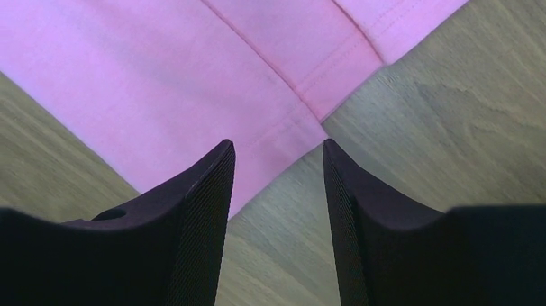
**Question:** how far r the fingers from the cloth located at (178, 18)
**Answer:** 9.2 centimetres.

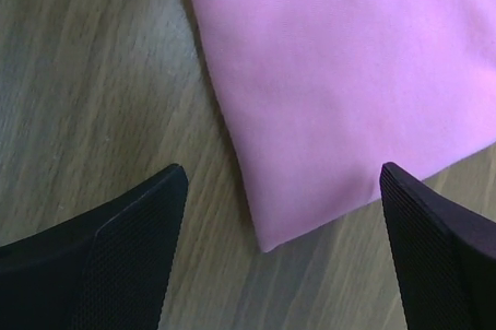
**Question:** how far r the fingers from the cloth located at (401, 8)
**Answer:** 8.7 centimetres.

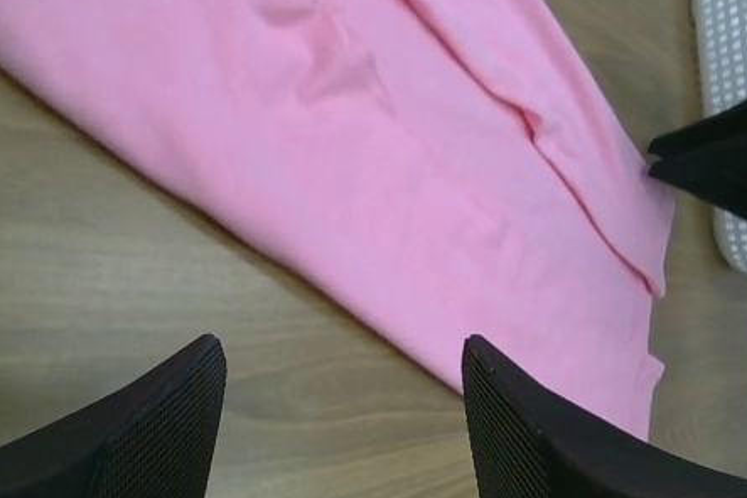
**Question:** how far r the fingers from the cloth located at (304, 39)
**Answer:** 16.0 centimetres.

